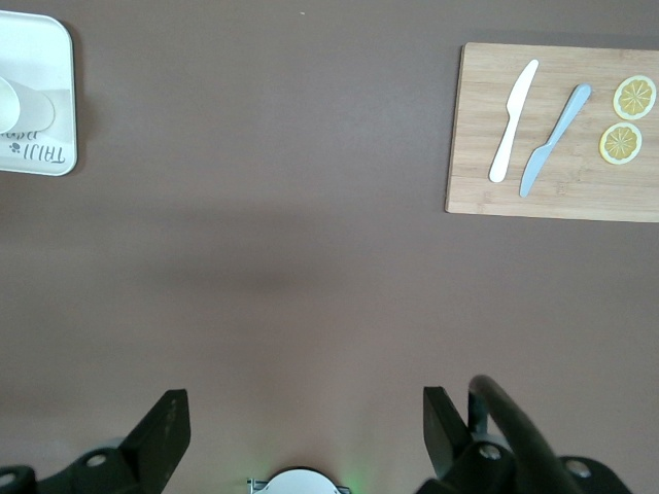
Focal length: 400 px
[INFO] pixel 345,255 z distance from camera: 62.9 cm
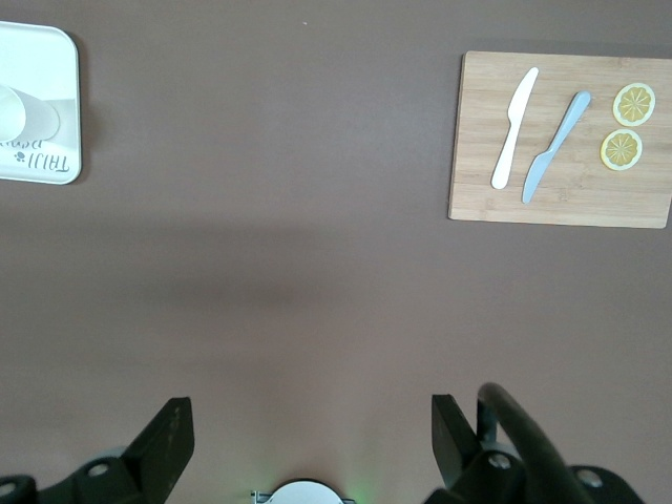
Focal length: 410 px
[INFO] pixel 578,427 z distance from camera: 69.6 cm
